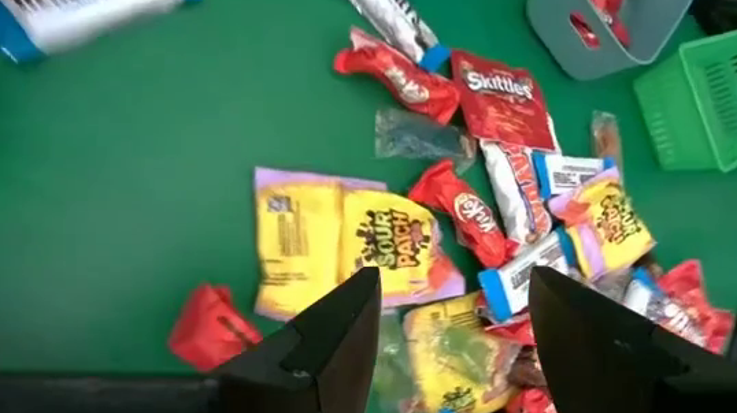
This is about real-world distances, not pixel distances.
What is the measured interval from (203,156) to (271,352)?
0.192 metres

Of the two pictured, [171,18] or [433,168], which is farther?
[433,168]

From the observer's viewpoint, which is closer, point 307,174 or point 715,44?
point 307,174

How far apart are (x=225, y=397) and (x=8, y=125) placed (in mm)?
230

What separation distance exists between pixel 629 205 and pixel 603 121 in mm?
80

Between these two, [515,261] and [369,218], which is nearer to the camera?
[369,218]

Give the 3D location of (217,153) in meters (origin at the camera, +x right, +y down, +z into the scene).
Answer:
(-0.080, -0.028, 0.240)

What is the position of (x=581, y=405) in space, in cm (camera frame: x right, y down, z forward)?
(3.8, 3.5, 7.5)

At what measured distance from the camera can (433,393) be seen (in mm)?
262

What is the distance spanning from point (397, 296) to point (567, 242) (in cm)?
14.2

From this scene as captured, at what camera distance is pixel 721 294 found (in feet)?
1.352

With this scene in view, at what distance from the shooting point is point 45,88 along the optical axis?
215mm

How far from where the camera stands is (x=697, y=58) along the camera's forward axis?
0.420 m

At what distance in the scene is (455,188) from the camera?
10.95 inches

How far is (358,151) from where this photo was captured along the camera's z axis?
0.896 ft

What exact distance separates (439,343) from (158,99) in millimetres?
203

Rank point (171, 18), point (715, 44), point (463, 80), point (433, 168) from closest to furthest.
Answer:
point (171, 18)
point (433, 168)
point (463, 80)
point (715, 44)

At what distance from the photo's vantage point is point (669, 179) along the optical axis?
40.4 centimetres

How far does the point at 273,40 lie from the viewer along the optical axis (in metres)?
0.264

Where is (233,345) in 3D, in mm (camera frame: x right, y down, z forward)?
(-62, 65, 209)

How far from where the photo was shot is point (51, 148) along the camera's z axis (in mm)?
212

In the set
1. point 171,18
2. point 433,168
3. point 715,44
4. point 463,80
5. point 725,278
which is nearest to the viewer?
point 171,18

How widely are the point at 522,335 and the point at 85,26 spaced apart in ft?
0.963
